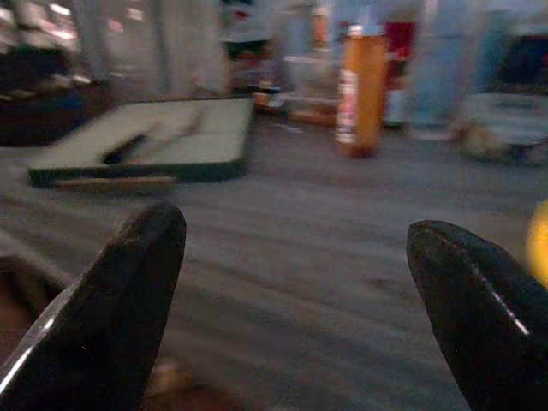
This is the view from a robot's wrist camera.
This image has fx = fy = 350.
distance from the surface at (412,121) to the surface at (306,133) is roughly 16.1 cm
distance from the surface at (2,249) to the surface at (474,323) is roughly 38.1 cm
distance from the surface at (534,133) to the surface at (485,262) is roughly 40.7 cm
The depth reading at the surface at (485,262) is 7.2 cm.
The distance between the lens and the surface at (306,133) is 55.4 cm.
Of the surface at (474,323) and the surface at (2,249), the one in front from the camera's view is the surface at (474,323).
